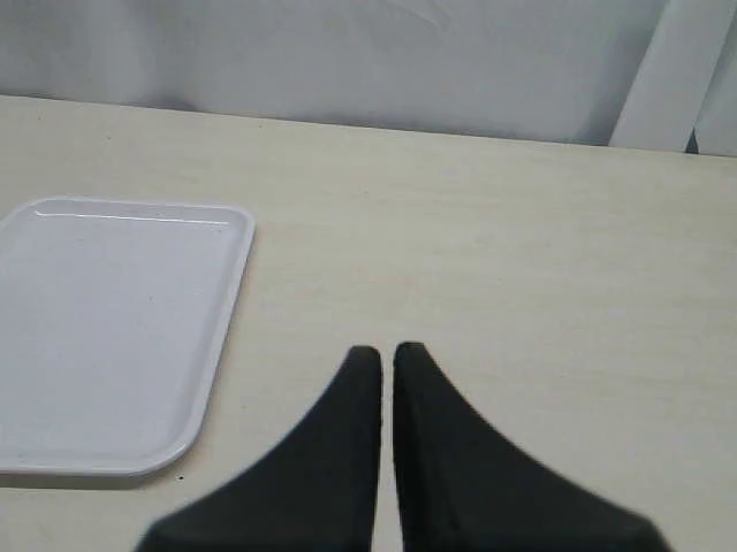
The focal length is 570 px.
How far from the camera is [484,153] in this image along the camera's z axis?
0.664 metres

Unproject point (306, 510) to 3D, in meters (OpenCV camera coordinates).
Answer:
(-0.006, 0.026, 0.058)

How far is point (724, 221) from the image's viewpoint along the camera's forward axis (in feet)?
1.881

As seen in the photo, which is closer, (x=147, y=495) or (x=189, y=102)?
(x=147, y=495)

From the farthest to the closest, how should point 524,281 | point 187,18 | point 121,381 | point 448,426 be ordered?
point 187,18, point 524,281, point 121,381, point 448,426

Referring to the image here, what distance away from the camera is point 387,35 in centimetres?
64.5

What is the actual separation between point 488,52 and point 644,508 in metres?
0.502

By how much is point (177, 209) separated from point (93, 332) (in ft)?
0.489

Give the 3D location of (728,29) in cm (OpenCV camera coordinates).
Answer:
(37.1, -23.2, 58.7)

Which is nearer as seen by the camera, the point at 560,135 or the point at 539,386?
the point at 539,386

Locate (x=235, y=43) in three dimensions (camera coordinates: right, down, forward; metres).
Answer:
(-0.151, -0.244, 0.657)

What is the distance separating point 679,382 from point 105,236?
445mm

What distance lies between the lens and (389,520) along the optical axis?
297 millimetres

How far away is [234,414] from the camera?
33.5cm

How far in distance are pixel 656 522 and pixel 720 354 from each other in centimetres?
16.6

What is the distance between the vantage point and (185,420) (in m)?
0.331

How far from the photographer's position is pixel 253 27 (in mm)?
646

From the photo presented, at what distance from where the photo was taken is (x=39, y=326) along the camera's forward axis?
38.4 cm

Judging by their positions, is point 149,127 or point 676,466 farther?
point 149,127

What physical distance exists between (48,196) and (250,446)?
335mm

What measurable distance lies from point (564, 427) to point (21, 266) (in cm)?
40.2

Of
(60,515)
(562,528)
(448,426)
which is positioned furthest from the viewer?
(60,515)

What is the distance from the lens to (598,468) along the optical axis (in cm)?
32.5
